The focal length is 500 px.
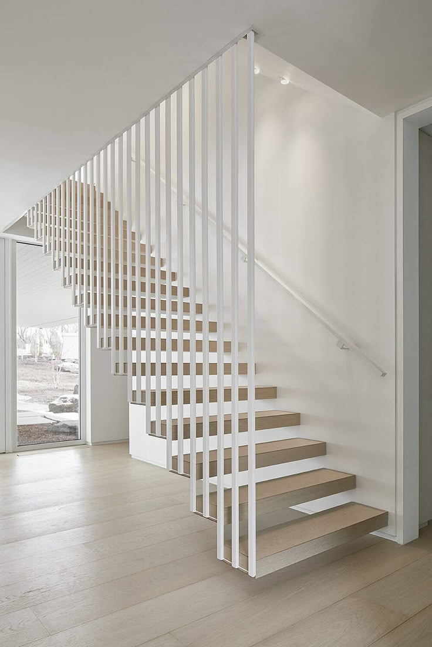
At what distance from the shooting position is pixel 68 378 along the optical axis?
20.7 ft

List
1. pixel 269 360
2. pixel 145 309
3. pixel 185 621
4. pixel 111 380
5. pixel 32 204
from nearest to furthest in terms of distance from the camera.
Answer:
pixel 185 621 < pixel 145 309 < pixel 269 360 < pixel 32 204 < pixel 111 380

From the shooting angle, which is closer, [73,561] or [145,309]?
[73,561]

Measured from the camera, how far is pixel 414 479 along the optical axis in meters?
3.01

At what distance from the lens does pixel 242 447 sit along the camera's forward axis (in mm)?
3193

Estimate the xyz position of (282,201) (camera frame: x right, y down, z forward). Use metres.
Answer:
(0.51, -0.94, 3.84)

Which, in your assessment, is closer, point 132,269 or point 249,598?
point 249,598

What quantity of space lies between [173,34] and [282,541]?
2478 mm

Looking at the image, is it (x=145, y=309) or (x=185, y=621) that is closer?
(x=185, y=621)

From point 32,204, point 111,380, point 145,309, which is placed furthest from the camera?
point 111,380

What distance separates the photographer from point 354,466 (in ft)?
10.6

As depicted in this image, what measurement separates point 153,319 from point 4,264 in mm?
2784

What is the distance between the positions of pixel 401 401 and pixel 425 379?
385 millimetres

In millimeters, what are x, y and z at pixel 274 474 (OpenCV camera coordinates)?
(444, 1154, 3791)

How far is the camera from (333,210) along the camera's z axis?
3.44 m

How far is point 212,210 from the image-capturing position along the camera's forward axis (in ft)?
14.9

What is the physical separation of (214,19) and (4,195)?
119 inches

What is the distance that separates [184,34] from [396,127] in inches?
57.2

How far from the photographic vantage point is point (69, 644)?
188 cm

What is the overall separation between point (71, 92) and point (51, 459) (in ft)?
12.5

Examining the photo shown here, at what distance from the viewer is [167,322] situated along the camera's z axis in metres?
2.93

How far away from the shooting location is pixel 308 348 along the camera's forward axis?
141 inches

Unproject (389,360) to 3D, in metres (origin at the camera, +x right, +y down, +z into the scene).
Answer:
(1.06, 0.22, 3.04)
